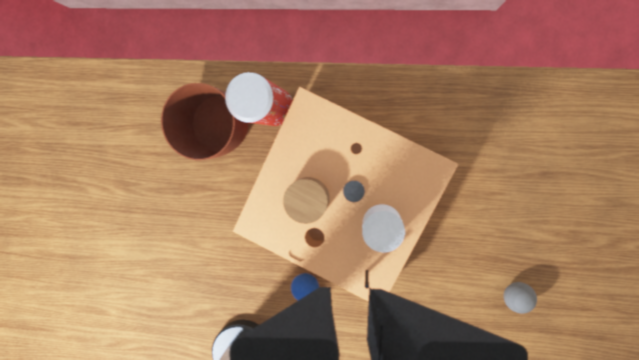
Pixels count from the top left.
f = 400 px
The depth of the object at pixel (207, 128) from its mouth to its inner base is 7.6 centimetres.
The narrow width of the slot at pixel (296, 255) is 1.2 centimetres.
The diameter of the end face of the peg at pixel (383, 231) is 4.7 centimetres.
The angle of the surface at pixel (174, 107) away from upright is 2°.
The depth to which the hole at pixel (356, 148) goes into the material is 1.6 centimetres.
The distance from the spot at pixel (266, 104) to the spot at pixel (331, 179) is 12.6 centimetres.
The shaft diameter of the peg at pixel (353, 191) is 2.7 centimetres.
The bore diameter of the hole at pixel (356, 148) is 1.4 centimetres.
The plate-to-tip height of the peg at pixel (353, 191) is 0.6 centimetres.
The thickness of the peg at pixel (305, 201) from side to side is 5.3 centimetres.
